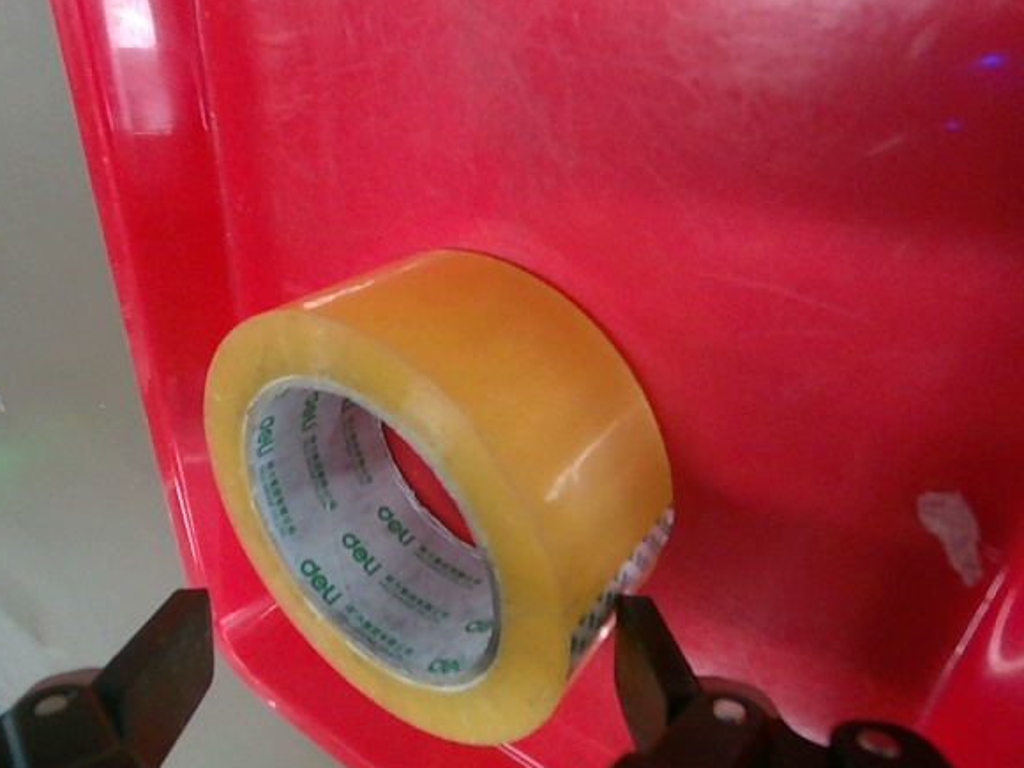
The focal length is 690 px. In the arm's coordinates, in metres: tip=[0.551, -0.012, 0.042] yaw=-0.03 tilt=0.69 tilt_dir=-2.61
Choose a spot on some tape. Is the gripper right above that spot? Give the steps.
Tape: at (452, 348)
Where the gripper would land: (509, 515)
Error right in the image: about 0.009 m, ignoring height (the point only appears left of the landing spot because of the viewpoint)
Error up in the image: about 0.070 m
Image right, in the arm's axes = (cos(yaw), sin(yaw)) = (cos(-0.03), sin(-0.03)) = (1.000, -0.030)
Image up, in the arm's axes = (-sin(yaw), cos(yaw)) = (0.030, 1.000)
Move = error right * image right + error up * image up = 0.009 * (1.000, -0.030) + 0.070 * (0.030, 1.000) = (0.011, 0.070) m
Target = tip + move = (0.551, -0.012) + (0.011, 0.070) = (0.562, 0.058) m
Distance to move = sqrt(0.011^2 + 0.070^2) = 0.071 m
Lined up (within 0.02 m)? 0.071 >= 0.02, so no
